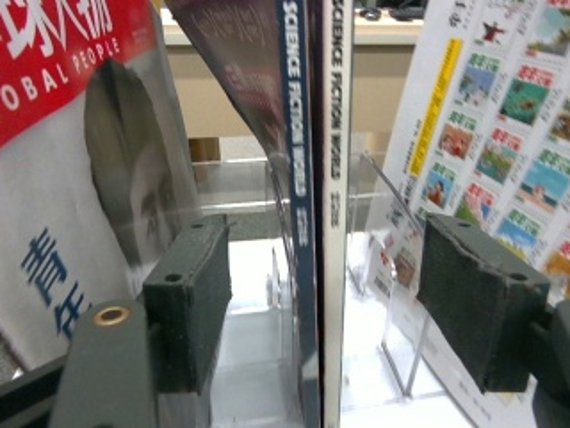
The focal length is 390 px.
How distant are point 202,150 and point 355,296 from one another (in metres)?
1.65

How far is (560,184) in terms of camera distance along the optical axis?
7.54 inches

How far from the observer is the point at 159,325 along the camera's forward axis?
71 millimetres

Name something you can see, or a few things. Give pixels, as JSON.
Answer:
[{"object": "blue magazine", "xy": [307, 179]}]

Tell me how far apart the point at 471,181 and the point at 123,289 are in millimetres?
208

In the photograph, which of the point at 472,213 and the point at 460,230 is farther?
the point at 472,213

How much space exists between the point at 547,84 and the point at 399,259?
15.8 cm

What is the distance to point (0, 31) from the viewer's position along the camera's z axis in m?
0.10

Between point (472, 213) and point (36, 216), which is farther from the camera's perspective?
point (472, 213)

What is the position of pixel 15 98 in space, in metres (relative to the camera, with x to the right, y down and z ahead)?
(-0.069, -0.029, 0.100)

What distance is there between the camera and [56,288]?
11.0 cm

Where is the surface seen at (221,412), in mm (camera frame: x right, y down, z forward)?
(-42, 132, 255)

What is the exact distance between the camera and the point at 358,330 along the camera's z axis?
31.4 cm

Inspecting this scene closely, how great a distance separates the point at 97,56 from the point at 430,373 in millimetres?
285

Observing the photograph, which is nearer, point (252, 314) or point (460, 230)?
point (460, 230)

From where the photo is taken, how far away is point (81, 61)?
14.0 cm

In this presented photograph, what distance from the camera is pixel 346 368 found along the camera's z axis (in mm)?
284

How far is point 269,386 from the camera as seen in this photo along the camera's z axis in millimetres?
271
